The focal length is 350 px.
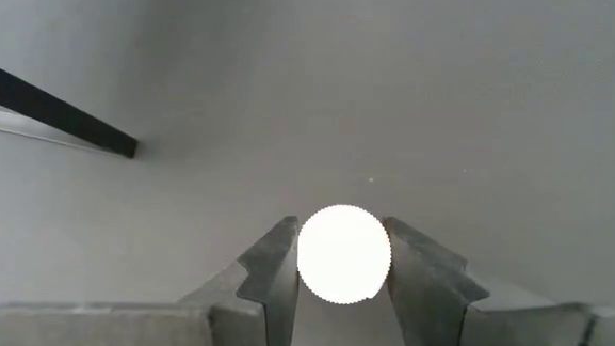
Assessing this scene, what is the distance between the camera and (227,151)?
176mm

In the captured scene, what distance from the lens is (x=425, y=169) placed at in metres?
0.16

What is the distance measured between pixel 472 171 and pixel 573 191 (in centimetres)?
4.3

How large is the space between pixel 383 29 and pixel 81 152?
17.4 cm

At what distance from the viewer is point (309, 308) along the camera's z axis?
6.09 inches

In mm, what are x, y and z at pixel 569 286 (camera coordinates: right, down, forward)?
(111, 48, 143)

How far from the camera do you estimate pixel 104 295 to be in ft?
0.55

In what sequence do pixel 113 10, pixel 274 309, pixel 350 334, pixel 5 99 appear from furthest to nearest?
pixel 113 10, pixel 350 334, pixel 5 99, pixel 274 309

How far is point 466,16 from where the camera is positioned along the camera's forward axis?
17.5cm

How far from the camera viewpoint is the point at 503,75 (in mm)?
166

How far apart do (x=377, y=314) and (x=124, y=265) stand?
124mm

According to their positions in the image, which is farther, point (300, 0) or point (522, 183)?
point (300, 0)

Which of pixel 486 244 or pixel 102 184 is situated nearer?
pixel 486 244

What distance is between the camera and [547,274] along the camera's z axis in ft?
0.48

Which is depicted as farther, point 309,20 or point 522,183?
point 309,20

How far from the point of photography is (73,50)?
0.20 metres

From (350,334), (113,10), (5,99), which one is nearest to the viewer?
(5,99)

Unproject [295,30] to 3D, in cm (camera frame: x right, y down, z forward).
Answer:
(-0.6, -7.6, 18.6)

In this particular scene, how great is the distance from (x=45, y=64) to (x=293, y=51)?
0.15m

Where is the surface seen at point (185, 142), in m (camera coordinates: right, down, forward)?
(-0.063, -0.016, 0.180)

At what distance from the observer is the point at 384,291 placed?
152 millimetres
